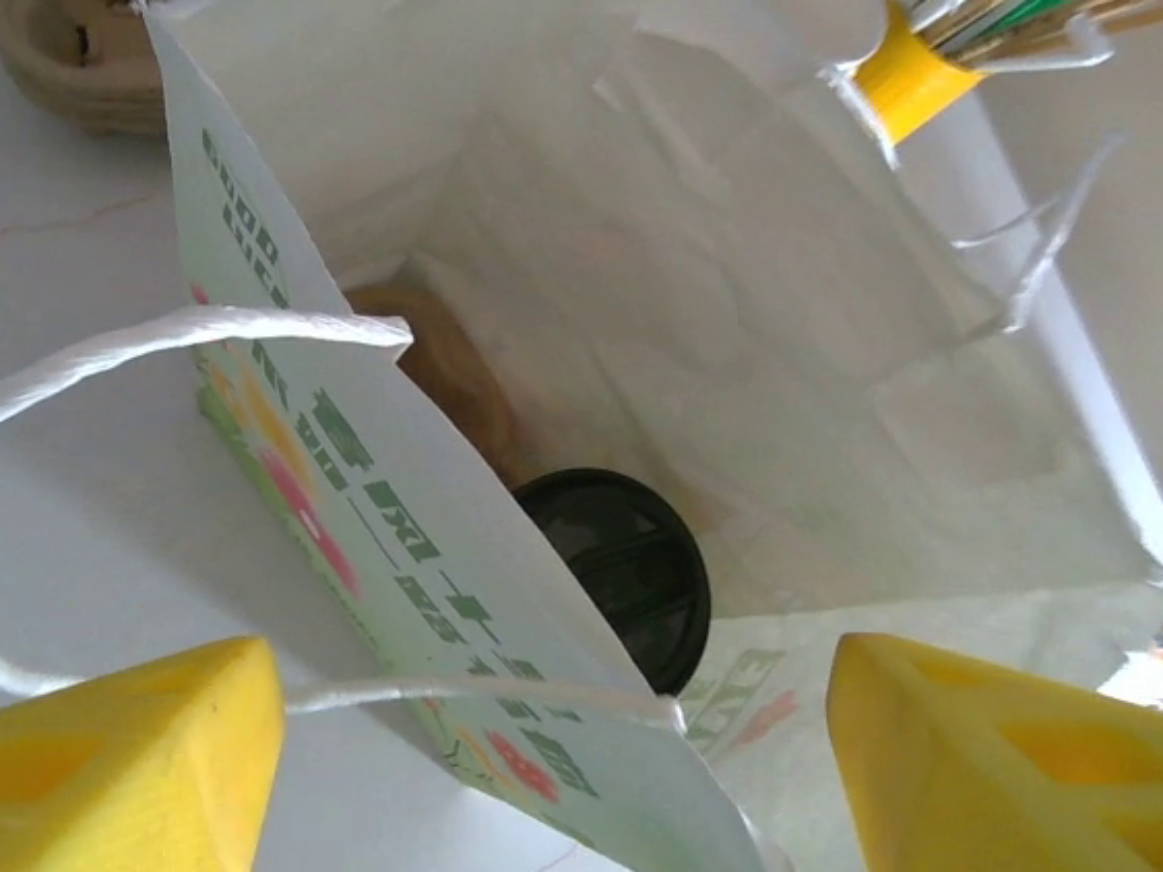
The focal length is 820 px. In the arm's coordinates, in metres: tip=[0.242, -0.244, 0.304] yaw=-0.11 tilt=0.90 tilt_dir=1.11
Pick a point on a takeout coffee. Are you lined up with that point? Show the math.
Takeout coffee: pixel (612, 573)
Spot straight below the gripper: (280, 693)
Gap right in the image ≈ 0.090 m
Gap up in the image ≈ 0.037 m
Image right, in the arm's axes = (cos(yaw), sin(yaw)) = (cos(-0.11), sin(-0.11)) = (0.994, -0.110)
Image up, in the arm's axes = (-sin(yaw), cos(yaw)) = (0.110, 0.994)
Move = gap right * image right + gap up * image up = 0.090 * (0.994, -0.110) + 0.037 * (0.110, 0.994) = (0.094, 0.027) m
Target = tip + move = (0.242, -0.244) + (0.094, 0.027) = (0.336, -0.217) m
Length of the move = sqrt(0.094^2 + 0.027^2) = 0.098 m
Lined up (within 0.02 m)? 0.098 >= 0.02, so no
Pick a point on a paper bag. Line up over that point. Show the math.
Paper bag: pixel (744, 294)
Spot straight below the gripper: (280, 693)
Gap right in the image ≈ 0.092 m
Gap up in the image ≈ 0.103 m
Image right, in the arm's axes = (cos(yaw), sin(yaw)) = (cos(-0.11), sin(-0.11)) = (0.994, -0.110)
Image up, in the arm's axes = (-sin(yaw), cos(yaw)) = (0.110, 0.994)
Move = gap right * image right + gap up * image up = 0.092 * (0.994, -0.110) + 0.103 * (0.110, 0.994) = (0.103, 0.092) m
Target = tip + move = (0.242, -0.244) + (0.103, 0.092) = (0.345, -0.152) m
Length of the move = sqrt(0.103^2 + 0.092^2) = 0.138 m
Lined up to begin with (within 0.02 m)? 0.138 >= 0.02, so no
